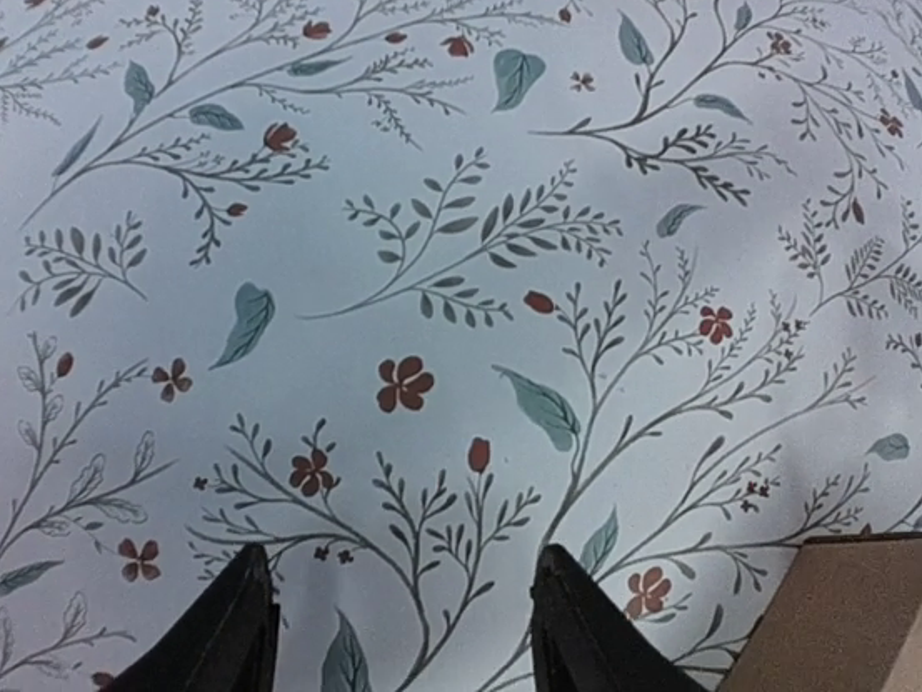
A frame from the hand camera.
The cardboard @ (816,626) appears at a camera distance of 107 mm.
In the gripper's frame, the flowered table cloth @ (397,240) sits relative to its pointing line, up or down, at 25 mm up.
The arm's lateral step to align the jaws with the flowered table cloth is 2 mm left.
The in-plane displacement between the gripper axis and the cardboard amounts to 113 mm right and 44 mm down.
Along where the gripper points, the separation between its tips and the flowered table cloth is 103 mm.
